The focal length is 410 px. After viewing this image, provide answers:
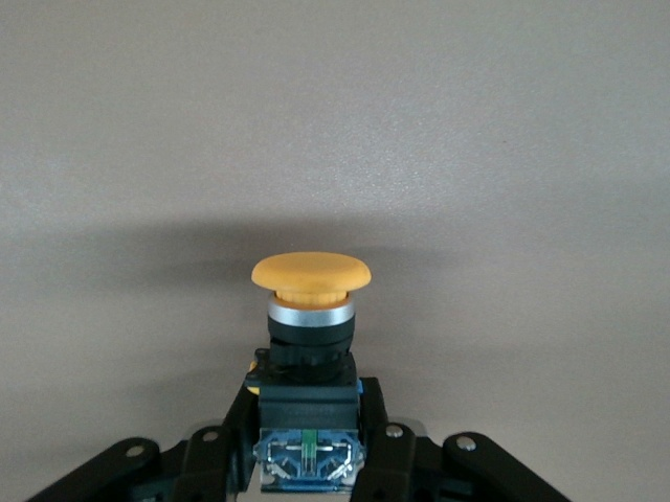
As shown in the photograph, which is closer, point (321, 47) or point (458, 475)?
point (458, 475)

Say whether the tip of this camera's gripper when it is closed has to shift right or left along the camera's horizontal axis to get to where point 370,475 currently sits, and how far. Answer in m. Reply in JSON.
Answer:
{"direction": "right", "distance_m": 0.018}

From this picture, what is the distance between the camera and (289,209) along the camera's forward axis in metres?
0.176

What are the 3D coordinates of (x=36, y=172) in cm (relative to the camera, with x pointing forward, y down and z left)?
(17.0, -3.4, 12.8)

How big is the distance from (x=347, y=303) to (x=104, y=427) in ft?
0.444

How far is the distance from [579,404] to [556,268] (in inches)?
2.65

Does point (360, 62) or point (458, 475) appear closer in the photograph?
point (458, 475)

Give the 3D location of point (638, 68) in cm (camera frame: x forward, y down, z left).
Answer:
(17.4, -8.0, -13.0)

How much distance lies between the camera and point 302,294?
0.438 feet

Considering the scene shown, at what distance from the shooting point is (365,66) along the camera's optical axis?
0.557ft

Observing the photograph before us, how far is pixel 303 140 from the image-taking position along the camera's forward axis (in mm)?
172

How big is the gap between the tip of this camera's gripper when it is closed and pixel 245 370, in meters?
0.037

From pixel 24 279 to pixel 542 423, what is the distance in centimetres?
24.5

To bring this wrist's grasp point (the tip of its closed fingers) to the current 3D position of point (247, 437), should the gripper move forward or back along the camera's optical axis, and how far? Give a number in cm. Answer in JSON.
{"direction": "back", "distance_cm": 3.3}

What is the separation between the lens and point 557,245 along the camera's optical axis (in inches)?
7.15

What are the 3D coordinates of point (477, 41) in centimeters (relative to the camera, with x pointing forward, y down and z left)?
(17.0, -9.0, -5.9)

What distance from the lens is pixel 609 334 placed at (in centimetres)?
18.7

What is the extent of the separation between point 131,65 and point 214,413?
0.155 meters

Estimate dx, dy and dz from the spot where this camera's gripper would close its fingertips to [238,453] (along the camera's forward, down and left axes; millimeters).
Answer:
(-42, 1, 19)

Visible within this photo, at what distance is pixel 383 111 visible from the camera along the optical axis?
0.172m

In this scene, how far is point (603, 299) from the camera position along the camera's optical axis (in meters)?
0.185

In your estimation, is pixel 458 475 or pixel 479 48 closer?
pixel 458 475

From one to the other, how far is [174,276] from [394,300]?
0.320 ft

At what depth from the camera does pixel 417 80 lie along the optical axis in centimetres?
17.1

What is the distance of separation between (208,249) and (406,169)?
93 mm
